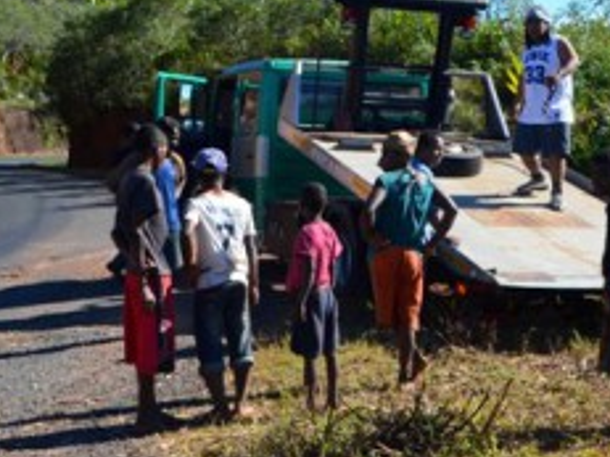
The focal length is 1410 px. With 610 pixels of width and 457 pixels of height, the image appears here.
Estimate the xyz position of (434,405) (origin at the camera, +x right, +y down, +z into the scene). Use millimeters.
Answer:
(739, 1006, 8035)

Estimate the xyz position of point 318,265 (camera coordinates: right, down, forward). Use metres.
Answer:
(0.08, 0.22, 8.30)

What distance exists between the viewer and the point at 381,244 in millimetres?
8658

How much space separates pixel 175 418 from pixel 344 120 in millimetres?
4964

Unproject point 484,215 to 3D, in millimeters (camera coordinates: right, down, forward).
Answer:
(1393, -102, 10849)

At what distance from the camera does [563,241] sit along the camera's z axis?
10.3 m

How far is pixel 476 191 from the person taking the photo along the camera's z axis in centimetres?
1159

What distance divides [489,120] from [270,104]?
216cm

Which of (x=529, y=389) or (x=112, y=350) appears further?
(x=112, y=350)

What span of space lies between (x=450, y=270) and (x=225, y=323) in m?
2.44

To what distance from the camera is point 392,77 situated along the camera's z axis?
43.2 feet

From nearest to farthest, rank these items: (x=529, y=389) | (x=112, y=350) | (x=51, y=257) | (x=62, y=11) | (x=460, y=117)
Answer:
(x=529, y=389) < (x=112, y=350) < (x=460, y=117) < (x=51, y=257) < (x=62, y=11)

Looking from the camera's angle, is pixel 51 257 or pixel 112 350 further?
pixel 51 257

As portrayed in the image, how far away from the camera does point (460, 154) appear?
1203cm

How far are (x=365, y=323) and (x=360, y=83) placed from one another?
235 cm

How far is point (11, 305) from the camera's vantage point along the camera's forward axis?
14.4m

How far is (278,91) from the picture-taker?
1316 cm

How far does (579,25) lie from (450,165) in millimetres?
6880

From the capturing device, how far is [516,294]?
1004 cm

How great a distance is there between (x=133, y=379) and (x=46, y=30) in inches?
2206

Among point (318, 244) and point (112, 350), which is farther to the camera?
point (112, 350)

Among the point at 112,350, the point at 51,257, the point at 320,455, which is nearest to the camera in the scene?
the point at 320,455

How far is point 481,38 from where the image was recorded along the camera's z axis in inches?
786
